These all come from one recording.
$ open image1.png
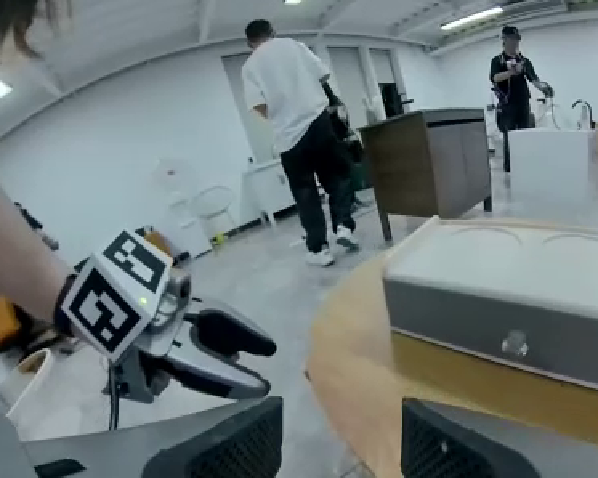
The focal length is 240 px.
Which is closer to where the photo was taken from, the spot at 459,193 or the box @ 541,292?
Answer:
The box @ 541,292.
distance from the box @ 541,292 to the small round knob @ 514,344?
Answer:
Approximately 4.3 centimetres.
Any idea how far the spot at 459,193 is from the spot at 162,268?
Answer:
Approximately 150.9 centimetres.
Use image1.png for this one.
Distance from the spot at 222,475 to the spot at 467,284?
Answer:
Approximately 18.9 centimetres.
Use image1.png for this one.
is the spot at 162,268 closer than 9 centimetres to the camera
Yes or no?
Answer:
No.
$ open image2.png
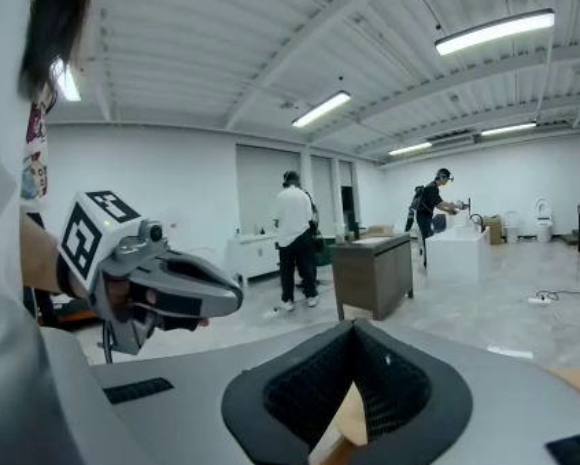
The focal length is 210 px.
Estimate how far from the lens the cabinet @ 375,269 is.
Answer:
Approximately 150.8 centimetres.
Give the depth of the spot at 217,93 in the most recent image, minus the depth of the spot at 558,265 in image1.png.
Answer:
273.9 centimetres.
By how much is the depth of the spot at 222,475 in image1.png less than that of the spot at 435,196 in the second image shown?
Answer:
245.1 centimetres.
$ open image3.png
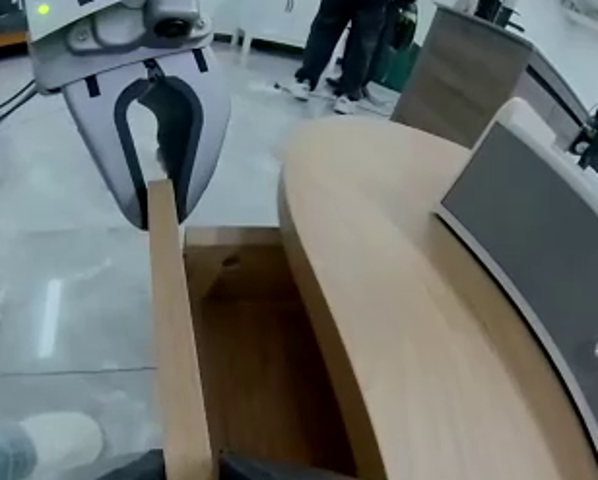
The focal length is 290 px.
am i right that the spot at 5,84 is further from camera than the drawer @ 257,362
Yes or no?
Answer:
Yes.
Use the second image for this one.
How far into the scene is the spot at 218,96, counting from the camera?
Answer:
Approximately 295.6 centimetres.
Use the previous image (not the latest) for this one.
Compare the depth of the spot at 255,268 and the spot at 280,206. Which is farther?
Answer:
The spot at 255,268.
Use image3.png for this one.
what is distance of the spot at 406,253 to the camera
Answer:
Approximately 15.6 centimetres.
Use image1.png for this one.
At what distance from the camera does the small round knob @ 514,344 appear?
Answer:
Approximately 12.3 centimetres.
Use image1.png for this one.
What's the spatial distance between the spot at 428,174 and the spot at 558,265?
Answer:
Approximately 115.8 centimetres.
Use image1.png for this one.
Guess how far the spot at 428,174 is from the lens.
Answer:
Approximately 113.4 centimetres.
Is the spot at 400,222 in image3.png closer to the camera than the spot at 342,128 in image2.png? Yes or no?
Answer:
Yes.
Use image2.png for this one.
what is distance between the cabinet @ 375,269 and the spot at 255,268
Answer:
Approximately 256.8 centimetres.
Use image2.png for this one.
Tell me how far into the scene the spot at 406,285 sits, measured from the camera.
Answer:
Approximately 187.2 centimetres.
